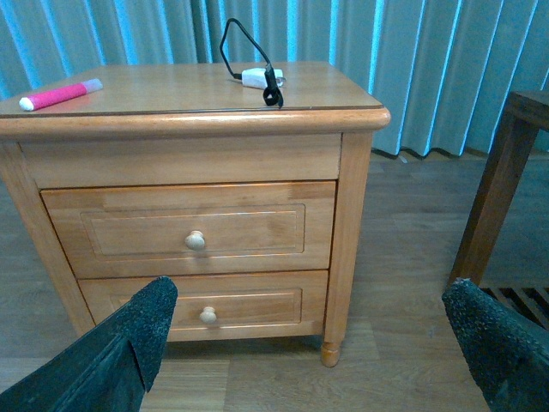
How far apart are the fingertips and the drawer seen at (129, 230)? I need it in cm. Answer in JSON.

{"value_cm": 40.4}

